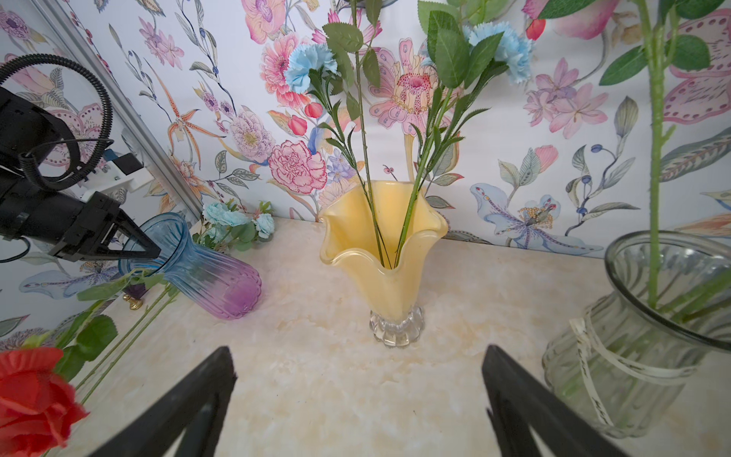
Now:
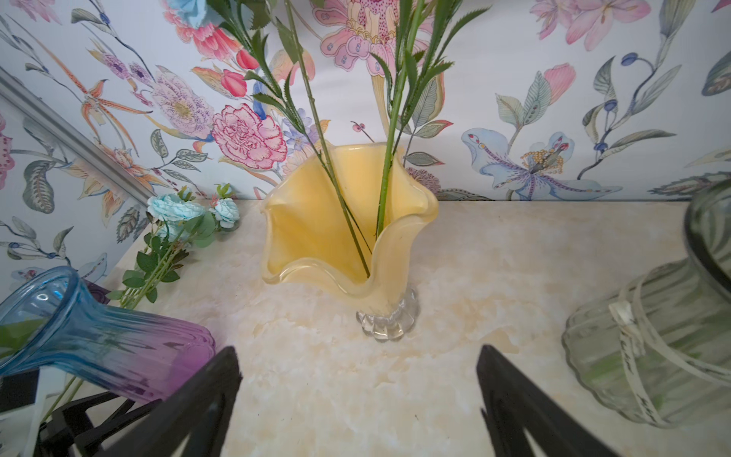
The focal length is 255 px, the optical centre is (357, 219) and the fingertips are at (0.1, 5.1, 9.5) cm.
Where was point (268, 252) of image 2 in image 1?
[326, 244]
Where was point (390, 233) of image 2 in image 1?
[413, 239]
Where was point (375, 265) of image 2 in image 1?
[401, 259]
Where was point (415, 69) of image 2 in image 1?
[440, 135]
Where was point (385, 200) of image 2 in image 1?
[408, 223]
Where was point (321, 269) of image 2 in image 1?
[365, 255]
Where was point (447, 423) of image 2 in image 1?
[440, 420]
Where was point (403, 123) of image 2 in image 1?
[427, 171]
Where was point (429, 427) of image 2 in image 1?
[425, 422]
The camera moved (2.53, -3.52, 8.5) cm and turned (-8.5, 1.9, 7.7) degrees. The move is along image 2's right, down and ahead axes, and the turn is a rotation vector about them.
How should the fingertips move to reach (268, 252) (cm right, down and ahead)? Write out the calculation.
Same point in image 1: (326, 244)
Lens distortion: small
With the camera's turn undone = (326, 244) rotated by (8.5, -1.9, -7.7) degrees = (319, 211)
Disparity in x = 319 − 268 = 51 px
Pixels from centre = 319 − 357 = -38 px
Depth = (focal length × move right − pixels from centre × move ahead) ÷ disparity = (255 × 2.53 − (-38) × 8.5) ÷ 51 = (645.15 − (-323)) ÷ 51 = 968.15 ÷ 51 = 19.0 cm
Right of the camera ≈ -6.6 cm
Down from the camera ≈ 2.3 cm
From the fingertips = (right, down, depth) − fingertips = (-6.6, 2.3, 19.0) − (0.1, 5.1, 9.5) = (-6.7, -2.8, 9.5) cm
Would closing now pinch that exact spot? no
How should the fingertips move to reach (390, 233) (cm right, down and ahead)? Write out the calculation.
Same point in image 1: (413, 239)
Lens distortion: small
With the camera's turn undone = (413, 239) rotated by (8.5, -1.9, -7.7) degrees = (404, 194)
Disparity in y = 194 − 233 = -39 px
Pixels from centre = 194 − 219 = -25 px
Depth = (focal length × move down − pixels from centre × move ahead) ÷ disparity = (255 × (-3.52) − (-25) × 8.5) ÷ (-39) = (-897.6 − (-212.5)) ÷ (-39) = -685.1 ÷ (-39) = 17.6 cm
Right of the camera = (x − centre x) × depth ÷ focal length = (390 − 357) × 17.6 ÷ 255 = 2.3 cm
Down from the camera = (y − centre y) × depth ÷ focal length = (233 − 219) × 17.6 ÷ 255 = 1.0 cm
From the fingertips = (right, down, depth) − fingertips = (2.3, 1.0, 17.6) − (0.1, 5.1, 9.5) = (2.2, -4.1, 8.1) cm
Would closing now pinch that exact spot? no
